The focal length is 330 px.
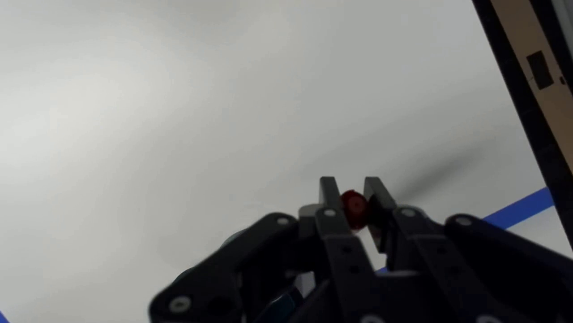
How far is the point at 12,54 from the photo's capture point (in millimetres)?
322

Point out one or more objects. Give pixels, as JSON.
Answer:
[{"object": "dark band", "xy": [512, 73]}]

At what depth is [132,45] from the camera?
1.054 feet

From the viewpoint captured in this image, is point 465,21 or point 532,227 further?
point 532,227

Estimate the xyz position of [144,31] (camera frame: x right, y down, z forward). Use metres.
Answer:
(-0.139, -0.127, 0.319)

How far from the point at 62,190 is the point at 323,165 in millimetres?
281

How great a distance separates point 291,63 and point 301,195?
0.452 feet

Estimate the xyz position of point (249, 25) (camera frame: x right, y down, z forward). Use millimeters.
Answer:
(-38, -133, 318)

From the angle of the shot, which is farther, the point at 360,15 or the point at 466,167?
the point at 466,167

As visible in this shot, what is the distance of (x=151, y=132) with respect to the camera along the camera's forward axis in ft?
1.12

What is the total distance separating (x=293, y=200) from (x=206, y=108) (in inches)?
5.25

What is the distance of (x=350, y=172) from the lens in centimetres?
35.1

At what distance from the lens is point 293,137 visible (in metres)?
0.34

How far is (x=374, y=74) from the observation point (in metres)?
0.33

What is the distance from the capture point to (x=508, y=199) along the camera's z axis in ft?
1.17

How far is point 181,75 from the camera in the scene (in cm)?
32.8

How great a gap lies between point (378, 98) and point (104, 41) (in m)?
0.28
